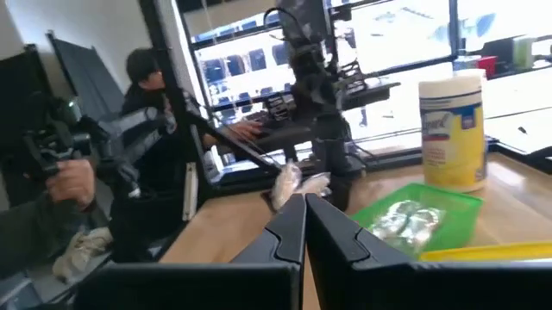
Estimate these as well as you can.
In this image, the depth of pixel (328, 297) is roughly 0.074 m.
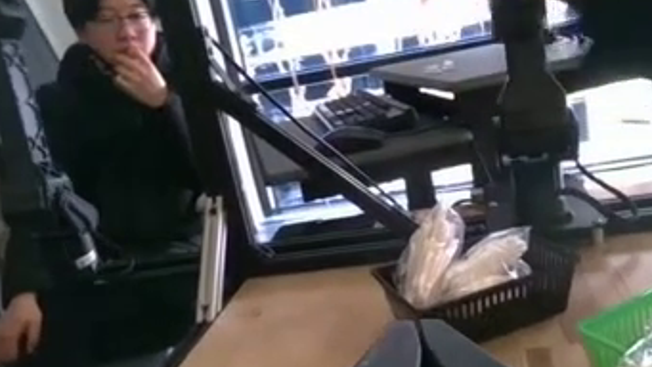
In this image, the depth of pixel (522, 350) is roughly 0.482 m.
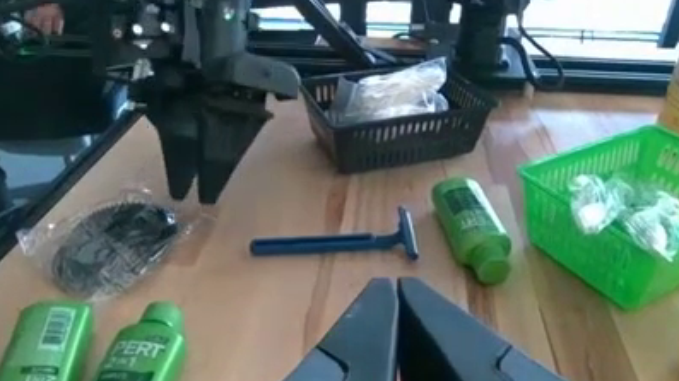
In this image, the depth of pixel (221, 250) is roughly 0.392 m.
